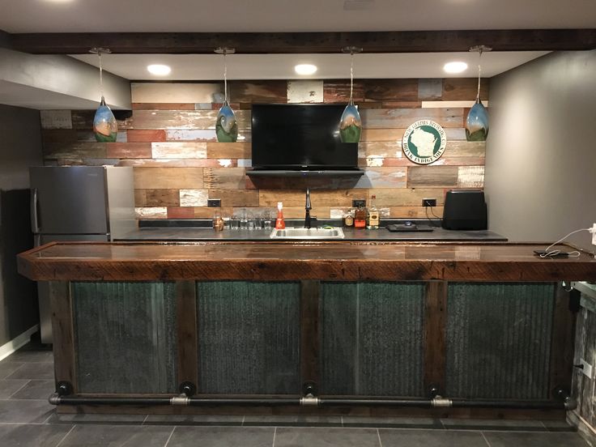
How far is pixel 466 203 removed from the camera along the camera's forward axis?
16.0 feet

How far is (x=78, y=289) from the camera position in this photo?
2.90 m

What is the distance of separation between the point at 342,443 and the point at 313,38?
2.53 metres

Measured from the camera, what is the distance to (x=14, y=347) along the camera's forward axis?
431cm

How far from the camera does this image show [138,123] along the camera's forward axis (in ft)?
16.4

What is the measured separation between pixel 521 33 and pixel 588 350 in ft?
6.62

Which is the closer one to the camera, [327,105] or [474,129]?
[474,129]

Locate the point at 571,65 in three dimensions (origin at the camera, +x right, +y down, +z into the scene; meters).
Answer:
(1.97, -1.14, 3.37)

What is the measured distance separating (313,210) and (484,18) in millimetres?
2695

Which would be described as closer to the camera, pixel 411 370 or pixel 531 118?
pixel 411 370

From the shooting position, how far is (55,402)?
295 cm

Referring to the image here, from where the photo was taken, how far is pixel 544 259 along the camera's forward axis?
2.73 meters

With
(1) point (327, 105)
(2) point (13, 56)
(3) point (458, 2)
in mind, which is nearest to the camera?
(3) point (458, 2)

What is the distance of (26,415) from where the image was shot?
3082mm

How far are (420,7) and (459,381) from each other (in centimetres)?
222

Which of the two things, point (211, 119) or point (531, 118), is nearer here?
point (531, 118)

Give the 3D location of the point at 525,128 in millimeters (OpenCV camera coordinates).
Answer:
(1987, -829, 4086)

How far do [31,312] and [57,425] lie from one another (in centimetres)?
207

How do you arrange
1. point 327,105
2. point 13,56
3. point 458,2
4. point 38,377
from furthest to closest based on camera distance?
point 327,105 → point 38,377 → point 13,56 → point 458,2

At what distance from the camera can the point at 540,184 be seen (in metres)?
3.82

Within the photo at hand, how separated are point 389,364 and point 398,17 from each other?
6.89ft

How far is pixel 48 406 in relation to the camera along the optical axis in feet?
10.5

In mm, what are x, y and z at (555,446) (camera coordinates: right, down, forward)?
(1463, 1265, 2658)
